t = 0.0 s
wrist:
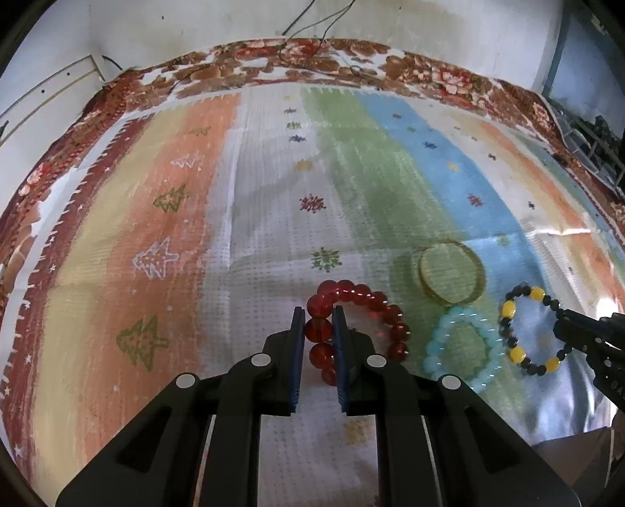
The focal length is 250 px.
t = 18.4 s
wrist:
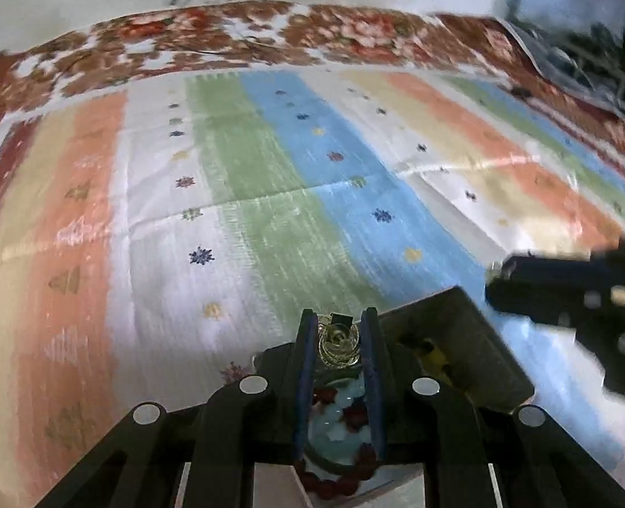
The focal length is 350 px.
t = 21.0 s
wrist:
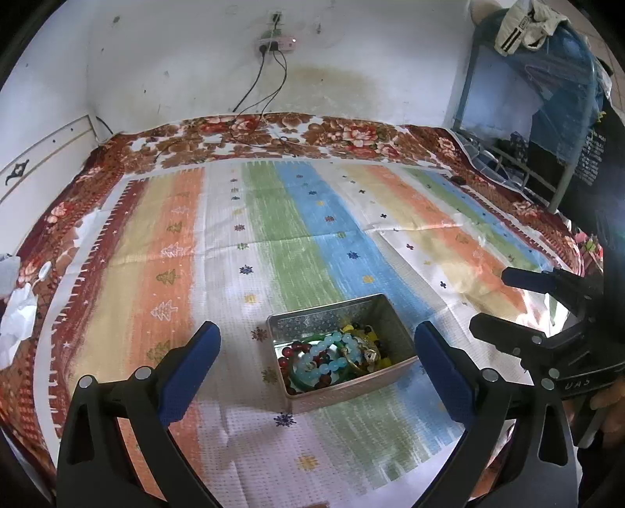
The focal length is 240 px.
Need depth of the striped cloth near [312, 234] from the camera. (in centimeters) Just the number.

46.8

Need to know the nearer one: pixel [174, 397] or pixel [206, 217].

pixel [174, 397]

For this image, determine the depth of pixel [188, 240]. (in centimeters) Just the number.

40.2

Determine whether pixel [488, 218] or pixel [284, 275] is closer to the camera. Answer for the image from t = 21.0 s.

pixel [284, 275]

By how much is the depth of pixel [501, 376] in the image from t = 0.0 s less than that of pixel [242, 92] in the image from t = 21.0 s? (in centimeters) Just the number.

77.4

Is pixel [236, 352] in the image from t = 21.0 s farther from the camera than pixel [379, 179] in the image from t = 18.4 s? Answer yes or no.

no

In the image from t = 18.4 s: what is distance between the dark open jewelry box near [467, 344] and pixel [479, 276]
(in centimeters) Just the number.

11.5

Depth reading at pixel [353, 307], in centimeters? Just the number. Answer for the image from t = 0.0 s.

15.3

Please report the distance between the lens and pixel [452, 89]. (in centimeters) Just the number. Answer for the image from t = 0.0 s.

57.9

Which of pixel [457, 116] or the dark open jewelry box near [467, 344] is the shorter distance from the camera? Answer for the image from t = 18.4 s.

dark open jewelry box near [467, 344]

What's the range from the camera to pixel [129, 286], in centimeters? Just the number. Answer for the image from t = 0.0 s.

14.7

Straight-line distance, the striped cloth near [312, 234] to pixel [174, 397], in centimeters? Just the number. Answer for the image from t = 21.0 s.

41.8

